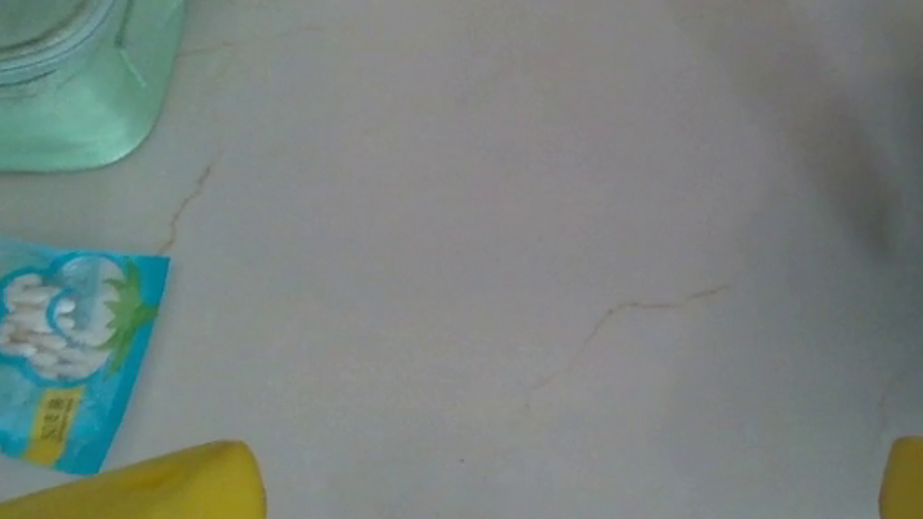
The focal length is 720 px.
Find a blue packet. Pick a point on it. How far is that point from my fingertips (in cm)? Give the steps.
Where the fingertips would meet: pixel (571, 477), depth ~ 9.4 cm
Blue packet: pixel (64, 316), depth ~ 29.9 cm
Forward = object depth - fingertip depth = 29.9 - 9.4 = 20.5 cm
Right of the fingertips ~ -21.1 cm
Down from the fingertips ~ 1.0 cm
Total distance = sqrt(forward**2 + right**2 + down**2) = sqrt(20.5**2 + (-21.1)**2 + 1.0**2) = 29.4 cm
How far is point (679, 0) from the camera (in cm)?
43.8
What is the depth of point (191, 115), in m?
0.351
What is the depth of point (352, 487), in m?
0.312
